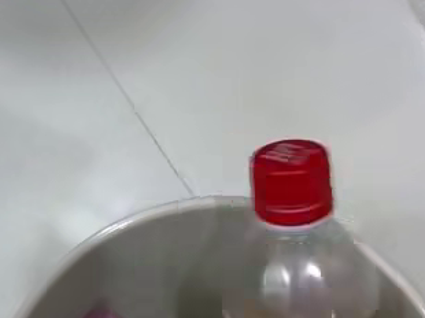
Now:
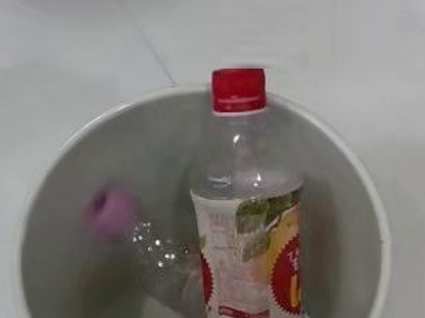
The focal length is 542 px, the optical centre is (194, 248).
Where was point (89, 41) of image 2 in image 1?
[58, 89]
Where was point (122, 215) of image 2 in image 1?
out of view
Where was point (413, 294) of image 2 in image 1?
out of view
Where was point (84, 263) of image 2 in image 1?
out of view
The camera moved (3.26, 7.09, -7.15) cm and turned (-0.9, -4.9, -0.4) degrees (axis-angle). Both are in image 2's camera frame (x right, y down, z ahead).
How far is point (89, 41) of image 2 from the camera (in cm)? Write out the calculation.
Same point in image 1: (58, 89)
Lens distortion: small
Corrected for the turn = (58, 89) rotated by (0.9, 4.9, 0.4) degrees = (107, 82)
Parallax in y = 82 - 41 = 41 px
Pixels from centre = 82 - 248 = -166 px
Depth = (focal length · move down - pixels from centre · move ahead) / parallax = (542 · 7.09 - (-166) · (-7.15)) / 41 = (3842.78 - 1186.9) / 41 = 2655.88 / 41 = 64.8 cm
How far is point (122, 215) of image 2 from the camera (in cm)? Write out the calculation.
Same point in image 1: out of view, so can't triangulate
Depth by eye ≈ 35.6 cm
